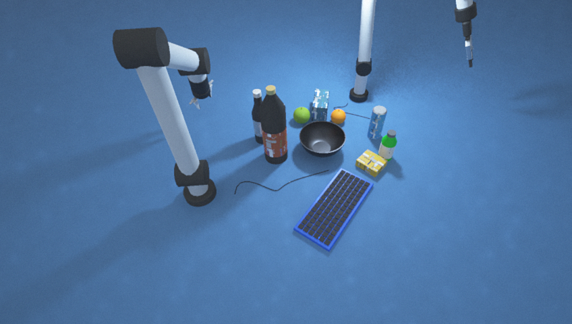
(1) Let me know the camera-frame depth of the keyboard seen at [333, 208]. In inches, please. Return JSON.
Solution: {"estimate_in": 39.0}
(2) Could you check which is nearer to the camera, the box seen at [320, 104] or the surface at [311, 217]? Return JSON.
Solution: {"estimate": "surface at [311, 217]"}
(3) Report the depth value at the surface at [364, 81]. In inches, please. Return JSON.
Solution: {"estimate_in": 51.7}
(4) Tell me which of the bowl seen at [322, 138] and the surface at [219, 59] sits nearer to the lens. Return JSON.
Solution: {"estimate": "bowl seen at [322, 138]"}
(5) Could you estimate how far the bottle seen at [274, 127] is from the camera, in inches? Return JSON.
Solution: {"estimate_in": 39.8}
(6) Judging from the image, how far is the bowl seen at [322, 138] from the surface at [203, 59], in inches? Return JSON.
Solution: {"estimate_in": 21.2}
